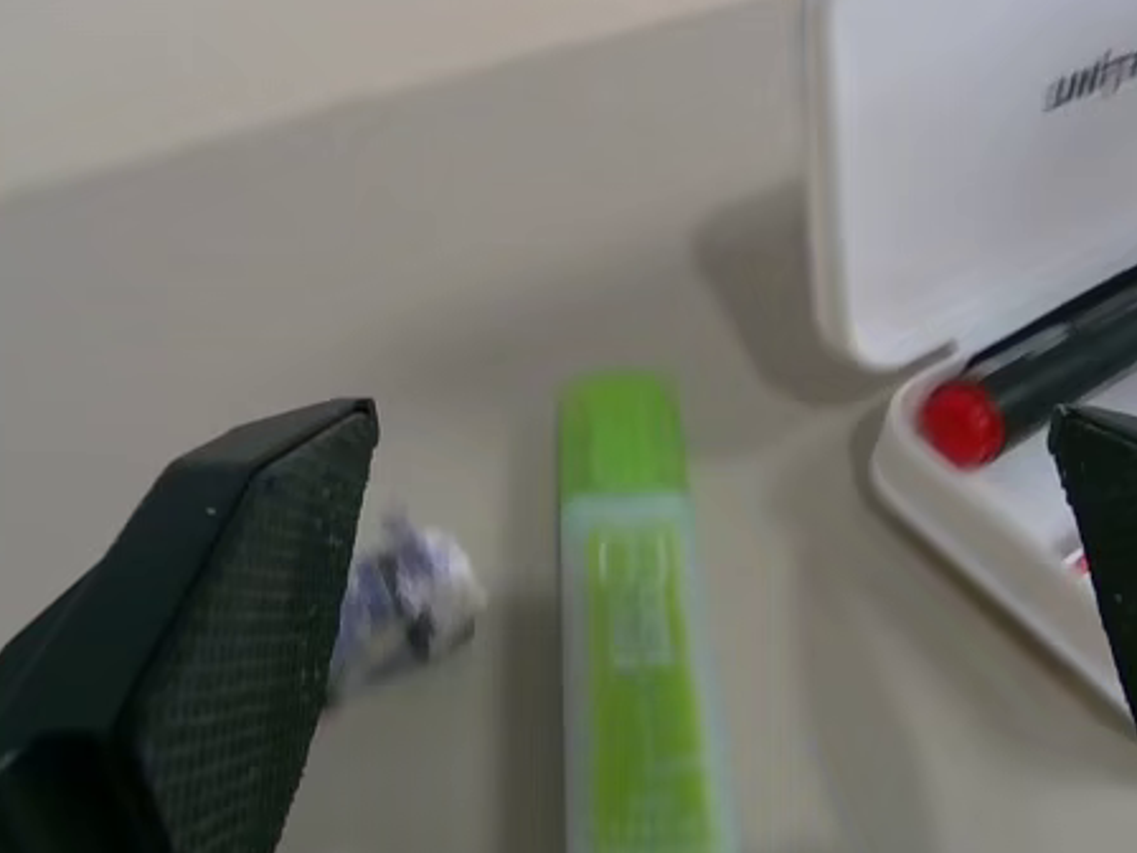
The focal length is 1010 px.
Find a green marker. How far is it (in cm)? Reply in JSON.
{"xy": [650, 844], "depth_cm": 12.8}
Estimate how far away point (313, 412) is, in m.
0.10
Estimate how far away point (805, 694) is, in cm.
16.5
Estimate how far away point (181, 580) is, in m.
0.06
